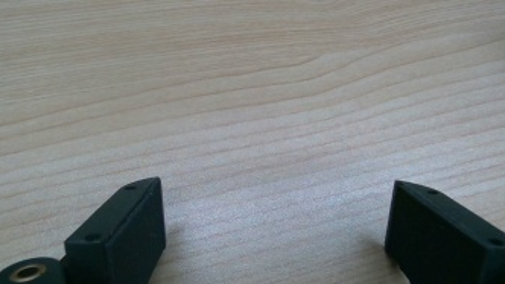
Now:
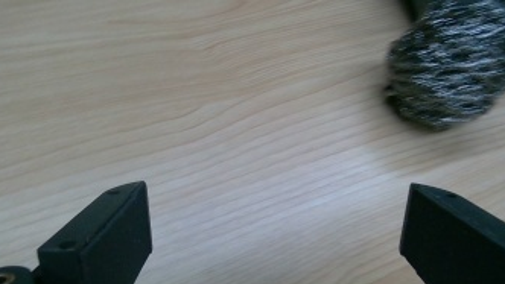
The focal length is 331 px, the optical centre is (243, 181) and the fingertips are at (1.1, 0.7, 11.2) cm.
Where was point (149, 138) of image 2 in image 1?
[258, 87]
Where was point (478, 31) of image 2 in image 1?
out of view
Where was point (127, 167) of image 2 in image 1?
[230, 118]
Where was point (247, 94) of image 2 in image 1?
[378, 46]
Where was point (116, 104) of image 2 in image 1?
[217, 44]
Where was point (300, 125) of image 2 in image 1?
[449, 87]
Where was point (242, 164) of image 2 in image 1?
[377, 129]
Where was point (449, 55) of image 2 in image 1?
out of view
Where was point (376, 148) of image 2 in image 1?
out of view
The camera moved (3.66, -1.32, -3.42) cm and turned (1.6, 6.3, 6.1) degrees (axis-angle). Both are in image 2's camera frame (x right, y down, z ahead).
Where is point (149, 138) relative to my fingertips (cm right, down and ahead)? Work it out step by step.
Match in image 1: (258, 87)
Lens distortion: small
Corrected for the turn = (258, 87) rotated by (-1.6, -6.3, -6.1) degrees = (212, 98)
Shift in x = 212 − 149 = 63 px
Pixels from centre = 212 − 243 = -31 px
Depth = (focal length × move right − pixels from centre × move ahead) / shift = (331 × 3.66 − (-31) × (-3.42)) / 63 = (1211.46 − 106.02) / 63 = 1105.44 / 63 = 17.5 cm
Right of the camera = (x − centre x) × depth / focal length = (149 − 243) × 17.5 / 331 = -5.0 cm
Down from the camera = (y − centre y) × depth / focal length = (138 − 181) × 17.5 / 331 = -2.3 cm
From the fingertips = (right, down, depth) − fingertips = (-5.0, -2.3, 17.5) − (1.1, 0.7, 11.2) = (-6.1, -3.0, 6.3) cm
Between the fingers? no
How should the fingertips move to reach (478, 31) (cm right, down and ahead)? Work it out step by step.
Match in image 1: out of view, so can't triangulate
Depth by eye ≈ 15.6 cm
Right of the camera ≈ 11.2 cm
Down from the camera ≈ -7.2 cm
From the fingertips = (right, down, depth) − fingertips = (11.2, -7.2, 15.6) − (1.1, 0.7, 11.2) = (10.1, -7.9, 4.4) cm
Between the fingers? no
